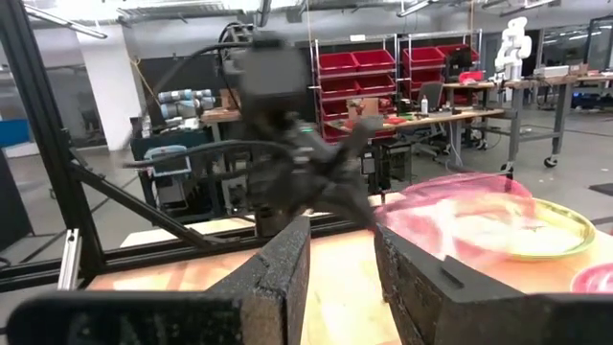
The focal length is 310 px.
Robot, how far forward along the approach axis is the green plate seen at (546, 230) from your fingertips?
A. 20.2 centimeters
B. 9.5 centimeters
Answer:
A
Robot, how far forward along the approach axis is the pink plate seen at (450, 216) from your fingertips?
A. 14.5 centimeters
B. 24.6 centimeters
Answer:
B
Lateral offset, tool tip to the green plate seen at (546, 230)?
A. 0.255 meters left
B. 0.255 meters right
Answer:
B
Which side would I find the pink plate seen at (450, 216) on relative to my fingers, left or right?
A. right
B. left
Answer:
A
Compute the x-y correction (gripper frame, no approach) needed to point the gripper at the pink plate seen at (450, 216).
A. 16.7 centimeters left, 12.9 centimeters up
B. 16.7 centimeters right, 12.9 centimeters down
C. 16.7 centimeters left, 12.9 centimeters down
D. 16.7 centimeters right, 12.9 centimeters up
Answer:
B
